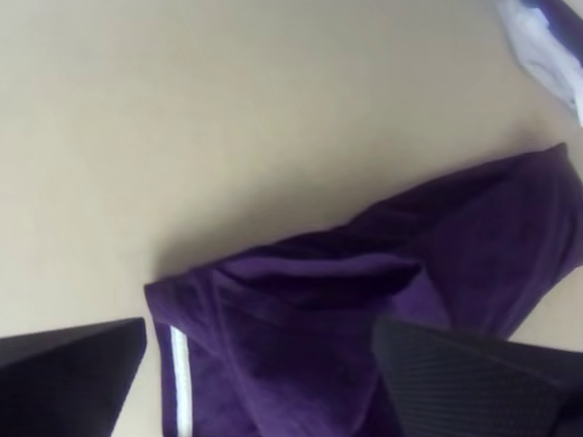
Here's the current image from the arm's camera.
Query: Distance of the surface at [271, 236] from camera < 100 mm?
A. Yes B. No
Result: B
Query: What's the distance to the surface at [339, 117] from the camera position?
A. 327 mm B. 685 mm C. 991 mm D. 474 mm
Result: A
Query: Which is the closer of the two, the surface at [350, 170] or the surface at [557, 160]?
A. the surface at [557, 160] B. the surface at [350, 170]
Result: B
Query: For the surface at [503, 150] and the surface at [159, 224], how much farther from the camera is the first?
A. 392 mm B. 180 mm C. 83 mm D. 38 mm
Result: B
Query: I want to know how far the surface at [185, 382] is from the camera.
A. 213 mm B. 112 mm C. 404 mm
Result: A
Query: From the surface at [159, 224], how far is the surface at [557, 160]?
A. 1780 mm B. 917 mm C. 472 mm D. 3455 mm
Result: C
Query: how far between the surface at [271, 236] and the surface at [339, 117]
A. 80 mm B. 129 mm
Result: B
